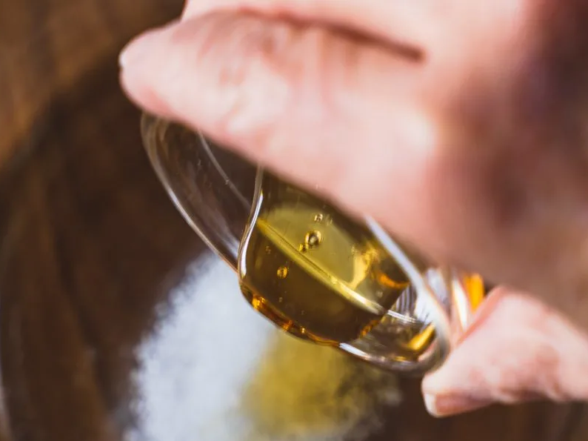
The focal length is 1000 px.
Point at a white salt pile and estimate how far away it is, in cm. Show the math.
Location: (240, 402)
Endpoints: (138, 377), (368, 432)
Apparent span = sqrt((368 - 138)^2 + (432 - 377)^2) = 236 px
Real span ≈ 5.0 cm
Depth = focal length * real span / apparent span = 1000 * 5.0 / 236 = 21.2 cm
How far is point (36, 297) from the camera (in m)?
0.217
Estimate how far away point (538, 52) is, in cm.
11.1
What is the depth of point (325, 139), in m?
0.113
